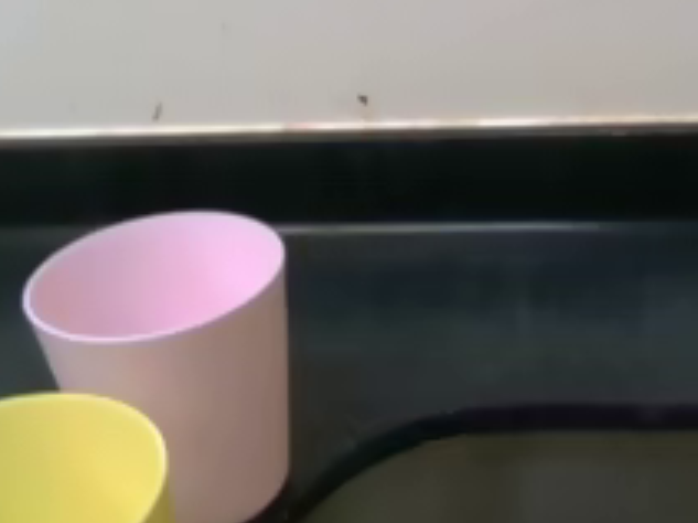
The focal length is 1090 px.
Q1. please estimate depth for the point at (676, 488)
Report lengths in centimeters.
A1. 35.3 centimeters

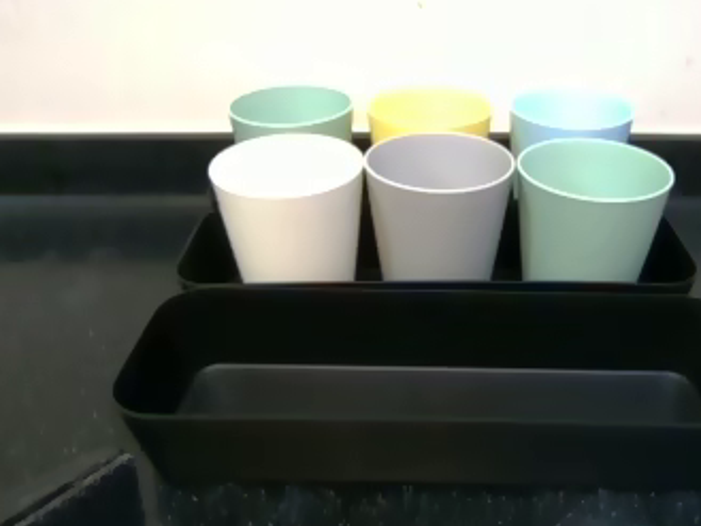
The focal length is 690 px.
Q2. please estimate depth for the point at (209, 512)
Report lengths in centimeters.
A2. 28.1 centimeters

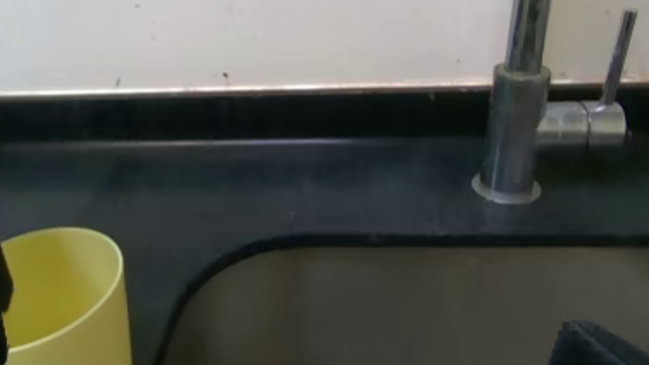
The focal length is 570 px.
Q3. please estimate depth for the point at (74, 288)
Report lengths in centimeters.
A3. 26.7 centimeters

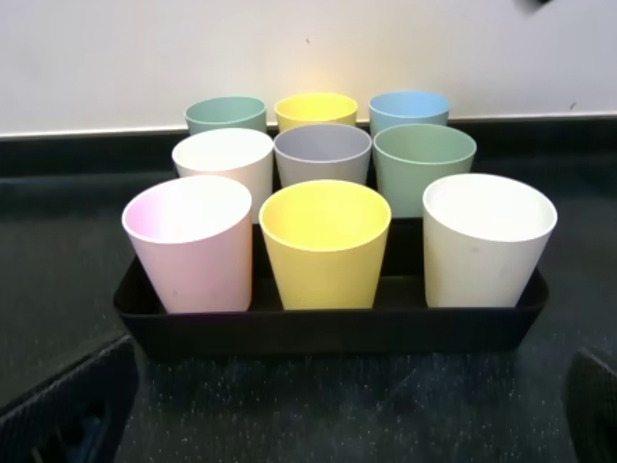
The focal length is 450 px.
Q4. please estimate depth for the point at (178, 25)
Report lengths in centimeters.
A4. 44.3 centimeters

